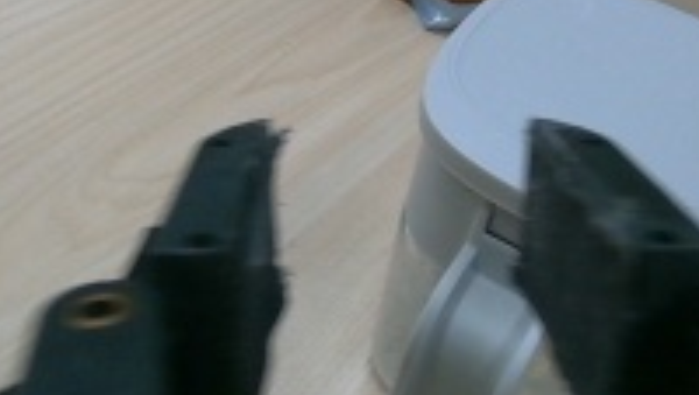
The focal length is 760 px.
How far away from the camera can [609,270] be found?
7.7cm

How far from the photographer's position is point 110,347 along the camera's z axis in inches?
2.55

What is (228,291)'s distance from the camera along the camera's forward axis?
0.248 feet

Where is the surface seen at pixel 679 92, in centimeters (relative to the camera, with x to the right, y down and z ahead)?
(7.4, -2.4, 16.9)

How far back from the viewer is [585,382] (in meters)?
0.084

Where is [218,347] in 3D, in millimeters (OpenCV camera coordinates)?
(-13, 15, 78)

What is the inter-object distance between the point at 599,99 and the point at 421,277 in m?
0.059

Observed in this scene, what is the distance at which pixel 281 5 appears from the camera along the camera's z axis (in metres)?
0.372

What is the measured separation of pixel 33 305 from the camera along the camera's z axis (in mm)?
242

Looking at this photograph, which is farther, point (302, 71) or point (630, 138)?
point (302, 71)

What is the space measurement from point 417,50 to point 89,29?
153mm

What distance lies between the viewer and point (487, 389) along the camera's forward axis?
153 millimetres

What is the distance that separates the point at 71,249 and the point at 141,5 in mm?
149

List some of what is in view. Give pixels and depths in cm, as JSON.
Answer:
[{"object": "jug", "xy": [620, 78], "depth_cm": 16.9}]

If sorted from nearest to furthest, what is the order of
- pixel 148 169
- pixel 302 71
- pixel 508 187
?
pixel 508 187
pixel 148 169
pixel 302 71

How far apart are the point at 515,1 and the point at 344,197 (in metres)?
0.124

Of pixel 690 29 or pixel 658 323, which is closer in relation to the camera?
pixel 658 323

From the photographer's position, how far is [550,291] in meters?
0.093
